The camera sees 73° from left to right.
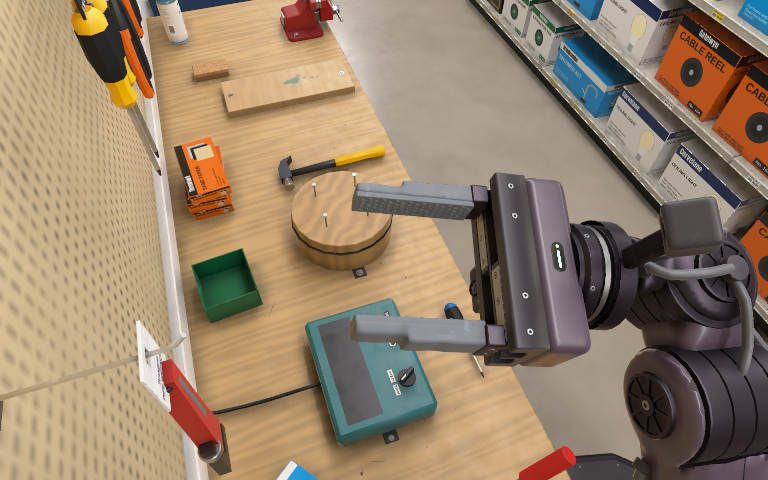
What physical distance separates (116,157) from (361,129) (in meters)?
0.732

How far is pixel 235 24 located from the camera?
1929 mm

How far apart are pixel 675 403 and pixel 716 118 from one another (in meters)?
2.269

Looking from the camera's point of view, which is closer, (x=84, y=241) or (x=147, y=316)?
(x=84, y=241)

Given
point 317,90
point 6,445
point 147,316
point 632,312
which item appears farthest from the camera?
point 317,90

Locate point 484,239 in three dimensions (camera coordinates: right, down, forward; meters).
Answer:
(0.064, 0.000, 0.335)

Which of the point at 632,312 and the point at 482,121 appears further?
the point at 482,121

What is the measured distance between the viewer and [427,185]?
12.86 inches

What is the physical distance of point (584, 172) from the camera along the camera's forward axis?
8.962 feet

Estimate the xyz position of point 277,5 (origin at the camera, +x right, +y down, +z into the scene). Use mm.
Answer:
(-409, -901, 2013)

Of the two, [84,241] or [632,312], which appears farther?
[84,241]

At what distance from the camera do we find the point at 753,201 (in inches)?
82.70

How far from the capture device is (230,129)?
156.8 centimetres

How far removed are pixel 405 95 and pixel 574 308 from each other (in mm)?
2971

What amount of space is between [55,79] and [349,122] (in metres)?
0.902

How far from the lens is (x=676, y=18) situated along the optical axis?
7.310ft

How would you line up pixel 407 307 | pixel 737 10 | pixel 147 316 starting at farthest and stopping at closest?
1. pixel 737 10
2. pixel 407 307
3. pixel 147 316

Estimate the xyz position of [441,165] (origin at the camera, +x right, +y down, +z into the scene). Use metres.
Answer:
(0.303, -0.393, 2.761)

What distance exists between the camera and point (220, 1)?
97.73 inches

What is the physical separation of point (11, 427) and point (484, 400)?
82.7cm

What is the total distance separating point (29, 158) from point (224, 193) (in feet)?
2.312

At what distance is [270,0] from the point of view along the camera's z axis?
203.7 centimetres

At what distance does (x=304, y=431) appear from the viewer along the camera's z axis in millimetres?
1020
